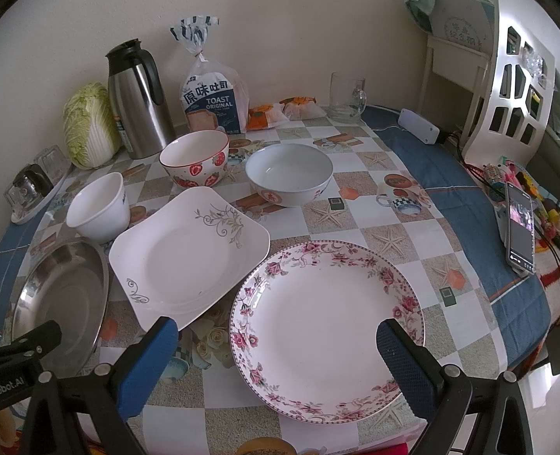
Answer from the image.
Query: Straight-line distance, the floral plate at pixel column 327, row 324 to the spot at pixel column 133, row 176?
Result: 44.6 centimetres.
Query: Which is nearer to the camera, would you say: the floral plate at pixel column 327, row 324 or the square plate at pixel column 189, row 256?
Result: The floral plate.
Query: How far is the spot at pixel column 133, row 176 from me, looking through this camera?
Result: 41.4 centimetres.
Query: Work out how far the spot at pixel column 215, row 66 is from the camera's viewpoint.
Result: 39.8 centimetres.
